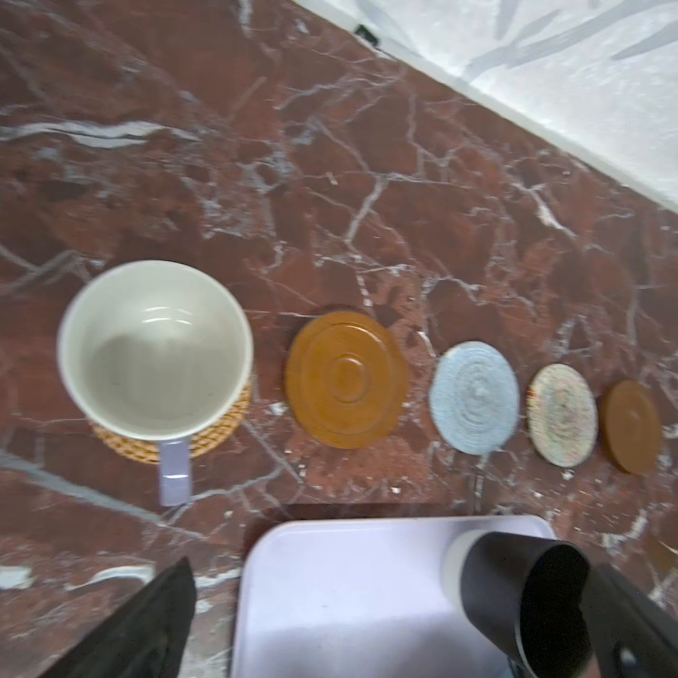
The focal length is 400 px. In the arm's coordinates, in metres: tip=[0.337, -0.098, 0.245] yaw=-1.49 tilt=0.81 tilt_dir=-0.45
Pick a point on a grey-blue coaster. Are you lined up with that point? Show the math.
Grey-blue coaster: pixel (476, 383)
Where the gripper would land if lowered vertically: (234, 495)
Error right in the picture ≈ 0.222 m
Error up in the picture ≈ 0.091 m
Picture right, in the arm's axes = (cos(yaw), sin(yaw)) = (cos(-1.49), sin(-1.49)) = (0.081, -0.997)
Picture up, in the arm's axes = (-sin(yaw), cos(yaw)) = (0.997, 0.081)
Move = error right · picture right + error up · picture up = 0.222 · (0.081, -0.997) + 0.091 · (0.997, 0.081) = (0.109, -0.214) m
Goal = tip + move = (0.337, -0.098) + (0.109, -0.214) = (0.446, -0.312) m
Distance to move = √(0.109² + (-0.214)²) = 0.240 m
Lined up (within 0.02 m)? 0.240 ≥ 0.02, so no
